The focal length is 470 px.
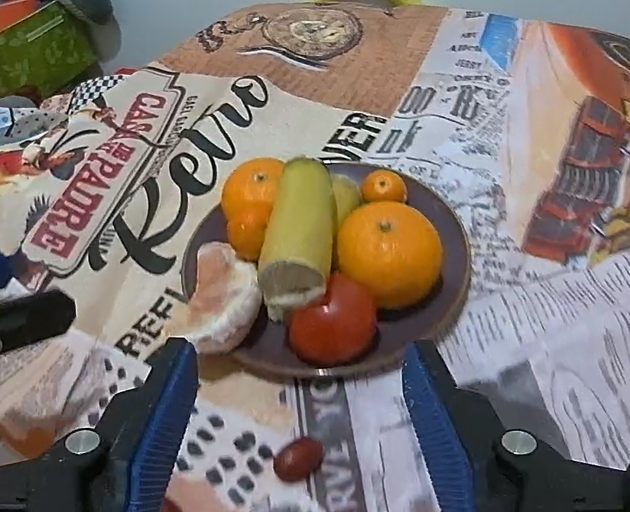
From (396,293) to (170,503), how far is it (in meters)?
0.169

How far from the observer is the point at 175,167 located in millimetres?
409

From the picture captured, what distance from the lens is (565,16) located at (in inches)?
42.94

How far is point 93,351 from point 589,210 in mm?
383

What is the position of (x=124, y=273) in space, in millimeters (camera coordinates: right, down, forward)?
(-143, 14, 336)

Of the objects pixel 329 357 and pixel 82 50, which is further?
pixel 82 50

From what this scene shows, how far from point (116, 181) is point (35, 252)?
110 mm

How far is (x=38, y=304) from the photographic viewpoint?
14.4 centimetres

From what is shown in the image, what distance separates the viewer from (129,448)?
7.7 centimetres

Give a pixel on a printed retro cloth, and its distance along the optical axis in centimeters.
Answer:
(577, 303), 27.4 centimeters

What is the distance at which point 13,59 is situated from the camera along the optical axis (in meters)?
1.165

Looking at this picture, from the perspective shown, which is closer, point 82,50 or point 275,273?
point 275,273

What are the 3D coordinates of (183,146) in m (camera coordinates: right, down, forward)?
(-0.125, -0.104, 0.430)

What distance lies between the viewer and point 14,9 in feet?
3.740

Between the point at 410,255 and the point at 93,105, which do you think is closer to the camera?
the point at 410,255

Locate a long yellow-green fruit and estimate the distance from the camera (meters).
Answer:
(298, 227), 0.240 meters

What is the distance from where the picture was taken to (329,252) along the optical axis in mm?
241

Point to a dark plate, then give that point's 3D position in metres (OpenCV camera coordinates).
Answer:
[452,220], at (0.097, -0.025, 0.325)

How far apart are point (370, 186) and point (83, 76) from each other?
62.99 inches

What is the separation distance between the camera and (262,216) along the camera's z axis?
0.294 m

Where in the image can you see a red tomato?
(332, 319)
